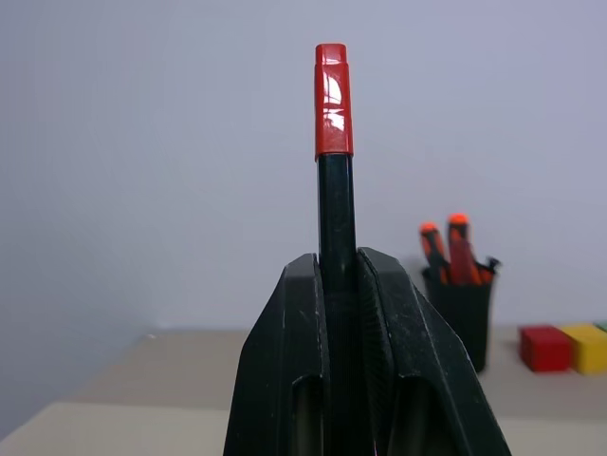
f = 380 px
<question>Do you know how wide the red cap is?</question>
<answer>The red cap is approximately 10 mm in width.</answer>
<question>What's the range from the camera to the red cap?</question>
<answer>The z-distance from the camera to the red cap is 108 mm.</answer>
